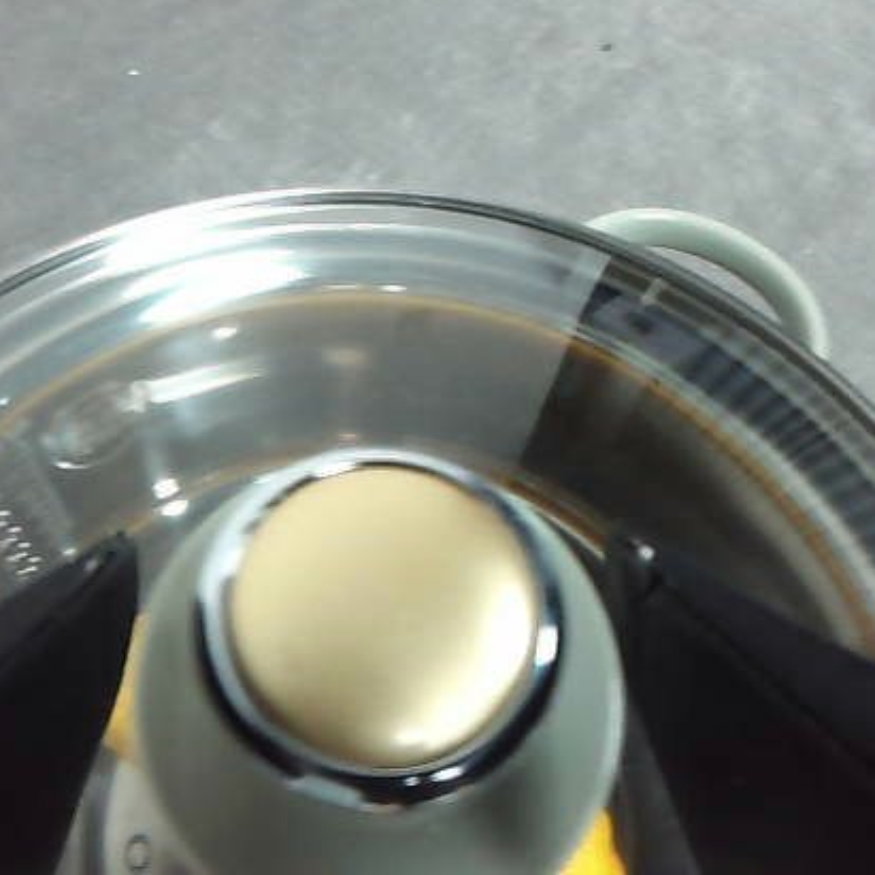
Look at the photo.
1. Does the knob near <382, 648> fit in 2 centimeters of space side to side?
no
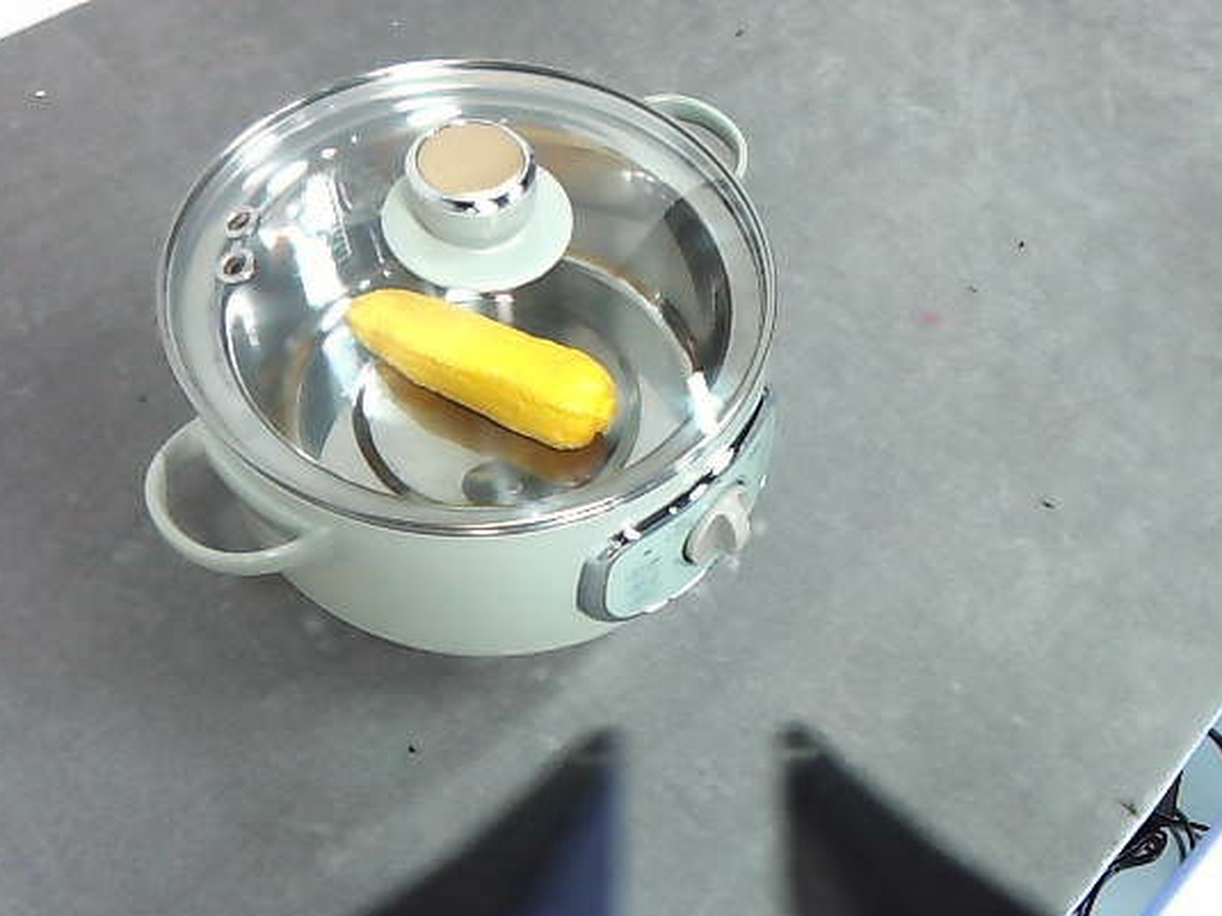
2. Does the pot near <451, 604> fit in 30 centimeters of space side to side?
yes
